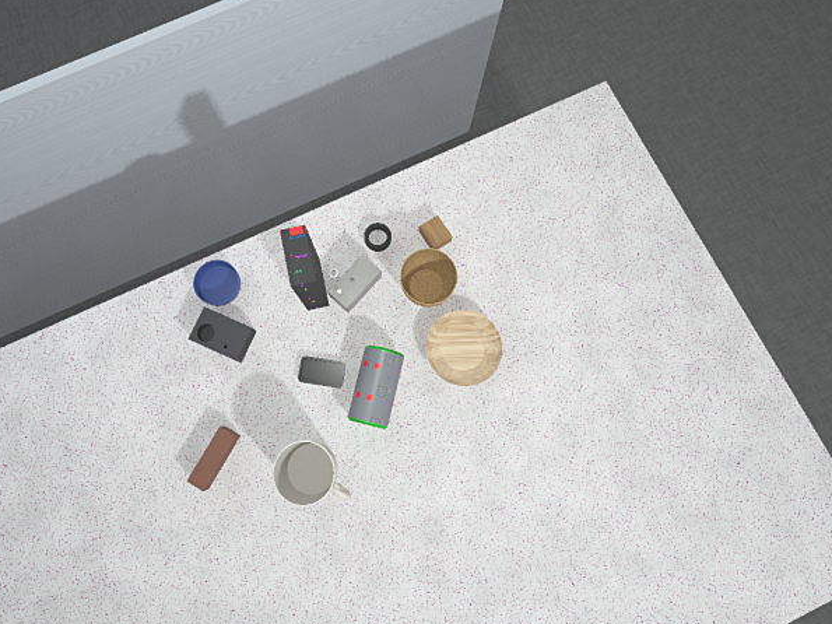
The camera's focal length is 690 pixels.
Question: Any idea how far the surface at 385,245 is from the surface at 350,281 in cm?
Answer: 9.5

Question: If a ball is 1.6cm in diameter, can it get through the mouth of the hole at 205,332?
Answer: Yes

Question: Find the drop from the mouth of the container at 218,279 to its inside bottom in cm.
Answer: 2.8

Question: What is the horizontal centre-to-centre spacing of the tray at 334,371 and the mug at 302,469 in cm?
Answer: 15.4

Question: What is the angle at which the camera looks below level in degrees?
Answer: 80

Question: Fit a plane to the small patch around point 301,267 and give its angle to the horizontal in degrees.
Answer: 0

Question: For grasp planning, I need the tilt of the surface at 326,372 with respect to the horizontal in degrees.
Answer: 0

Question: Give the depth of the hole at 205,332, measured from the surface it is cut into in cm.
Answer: 2.4

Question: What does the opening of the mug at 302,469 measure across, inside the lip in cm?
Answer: 8.8

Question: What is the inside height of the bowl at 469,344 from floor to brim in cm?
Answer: 2.4

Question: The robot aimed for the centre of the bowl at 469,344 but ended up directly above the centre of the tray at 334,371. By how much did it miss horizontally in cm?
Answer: 23.7

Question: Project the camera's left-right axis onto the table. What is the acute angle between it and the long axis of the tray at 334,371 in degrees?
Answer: 8

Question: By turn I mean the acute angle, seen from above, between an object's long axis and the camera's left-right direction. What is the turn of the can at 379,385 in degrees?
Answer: 77

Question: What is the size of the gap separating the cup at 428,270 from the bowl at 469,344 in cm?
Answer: 1.9

